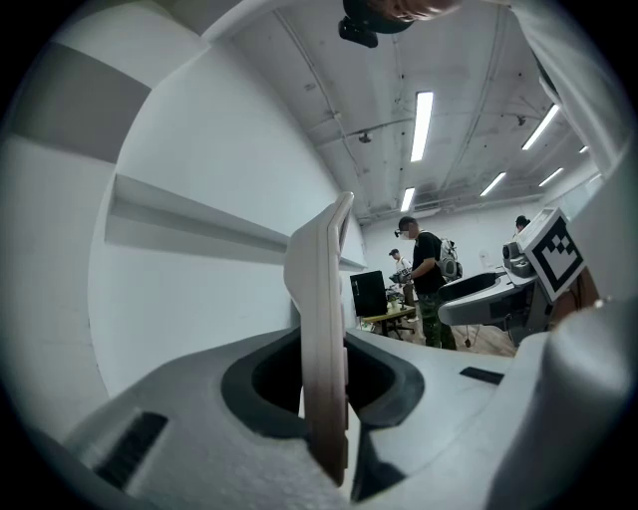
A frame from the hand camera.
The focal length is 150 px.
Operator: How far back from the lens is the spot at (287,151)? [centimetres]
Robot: 112.8
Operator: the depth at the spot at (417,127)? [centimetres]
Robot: 138.2
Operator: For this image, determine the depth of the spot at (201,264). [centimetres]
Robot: 53.5
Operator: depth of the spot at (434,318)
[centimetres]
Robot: 115.4
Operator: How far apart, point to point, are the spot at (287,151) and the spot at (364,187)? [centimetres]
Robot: 276.0
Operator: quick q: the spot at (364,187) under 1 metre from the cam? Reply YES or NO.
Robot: NO.
